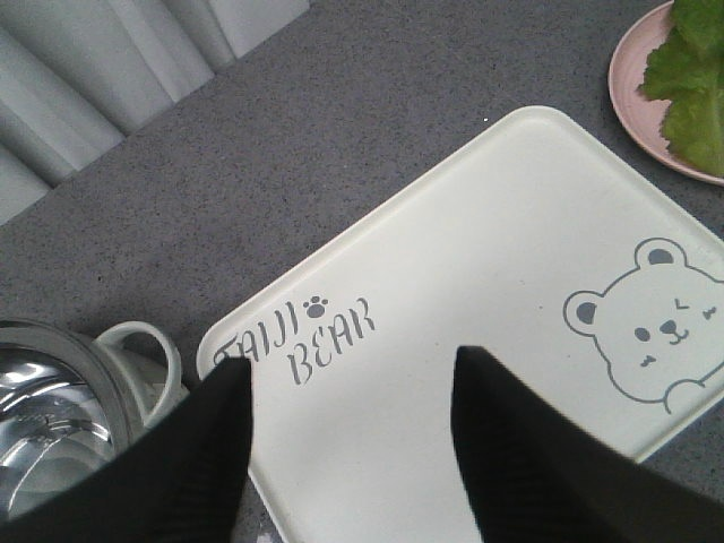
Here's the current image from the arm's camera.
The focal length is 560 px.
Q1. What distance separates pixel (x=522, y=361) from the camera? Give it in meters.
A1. Maybe 0.416 m.

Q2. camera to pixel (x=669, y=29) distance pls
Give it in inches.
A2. I'd estimate 19.7 in.

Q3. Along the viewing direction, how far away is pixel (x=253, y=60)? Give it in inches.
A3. Around 24.7 in.

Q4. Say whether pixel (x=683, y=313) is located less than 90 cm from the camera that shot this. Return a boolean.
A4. true

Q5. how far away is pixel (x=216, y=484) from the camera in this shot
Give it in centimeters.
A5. Depth: 9.1 cm.

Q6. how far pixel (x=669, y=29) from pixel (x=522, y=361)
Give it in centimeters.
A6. That's roughly 32.8 cm.

